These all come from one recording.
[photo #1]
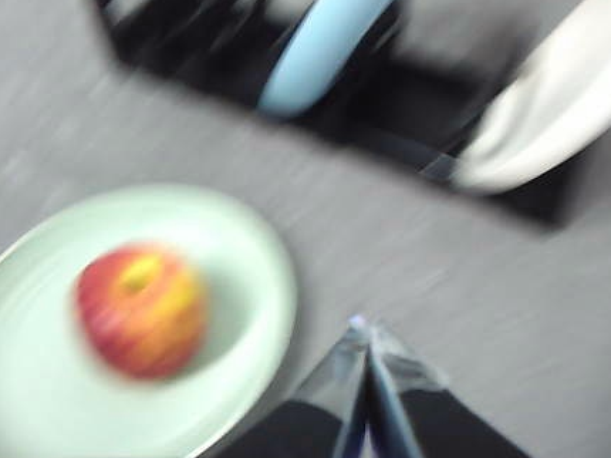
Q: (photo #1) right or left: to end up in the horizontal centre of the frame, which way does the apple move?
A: Right.
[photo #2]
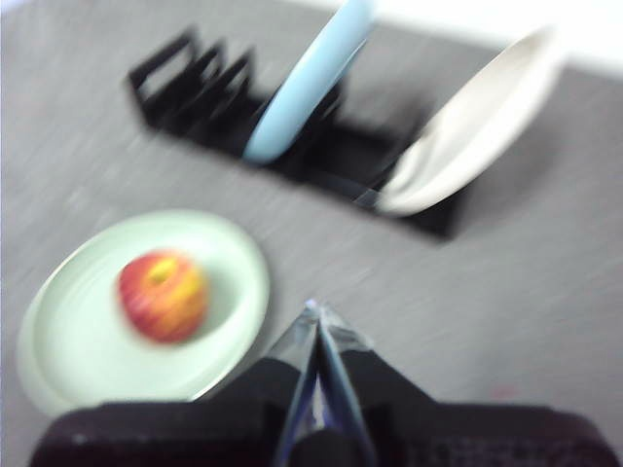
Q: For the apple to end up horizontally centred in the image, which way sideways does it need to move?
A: Right.
